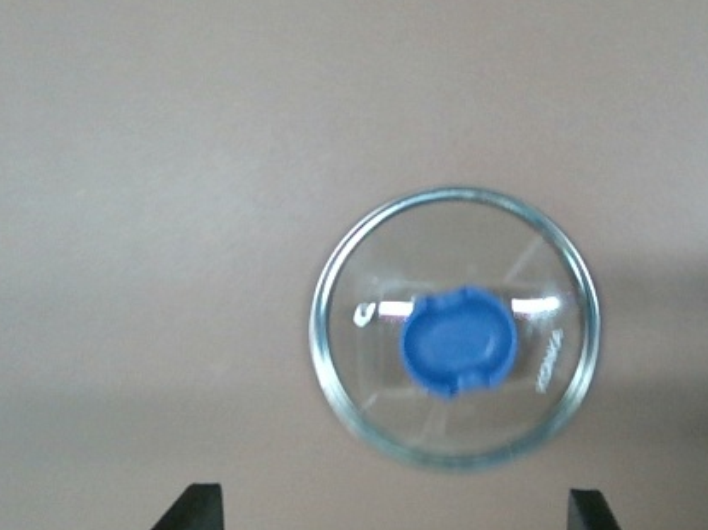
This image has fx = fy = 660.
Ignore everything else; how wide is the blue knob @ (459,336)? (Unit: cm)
Something like 5.9 cm.
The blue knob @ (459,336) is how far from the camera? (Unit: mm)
332 mm from the camera.
